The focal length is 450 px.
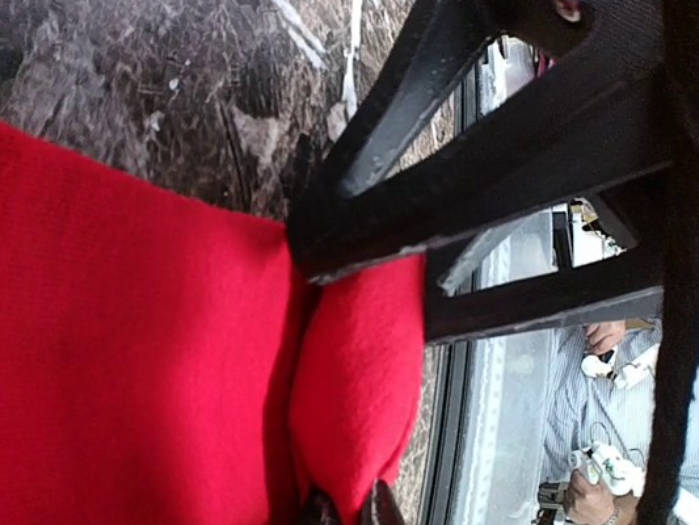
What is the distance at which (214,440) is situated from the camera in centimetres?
7.0

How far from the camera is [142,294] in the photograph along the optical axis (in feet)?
0.201

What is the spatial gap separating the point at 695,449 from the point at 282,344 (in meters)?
0.983

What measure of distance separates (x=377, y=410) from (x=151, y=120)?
67mm

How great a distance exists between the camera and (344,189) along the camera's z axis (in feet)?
0.263

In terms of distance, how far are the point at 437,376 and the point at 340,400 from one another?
11.2cm

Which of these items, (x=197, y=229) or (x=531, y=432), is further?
(x=531, y=432)

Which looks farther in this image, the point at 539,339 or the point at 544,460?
the point at 544,460

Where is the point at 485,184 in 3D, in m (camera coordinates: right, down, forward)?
(0.019, -0.011, 0.061)

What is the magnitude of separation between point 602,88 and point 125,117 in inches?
2.77

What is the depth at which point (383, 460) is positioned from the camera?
0.274 ft

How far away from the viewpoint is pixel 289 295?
0.294 feet

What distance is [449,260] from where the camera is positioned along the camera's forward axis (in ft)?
0.333

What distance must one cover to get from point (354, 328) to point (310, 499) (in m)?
0.034

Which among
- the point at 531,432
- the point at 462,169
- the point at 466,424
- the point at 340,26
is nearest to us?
the point at 462,169

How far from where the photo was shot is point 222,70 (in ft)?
0.271

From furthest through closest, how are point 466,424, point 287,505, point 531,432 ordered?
1. point 531,432
2. point 466,424
3. point 287,505

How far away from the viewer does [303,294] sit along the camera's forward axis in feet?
0.307

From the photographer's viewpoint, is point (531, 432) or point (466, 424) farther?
point (531, 432)

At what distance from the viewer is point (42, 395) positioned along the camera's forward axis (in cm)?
4.7

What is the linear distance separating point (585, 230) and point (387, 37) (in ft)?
3.097

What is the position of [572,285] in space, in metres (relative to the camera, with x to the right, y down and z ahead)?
(0.047, 0.005, 0.087)

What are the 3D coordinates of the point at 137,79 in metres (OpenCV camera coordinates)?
(-0.035, -0.031, 0.065)
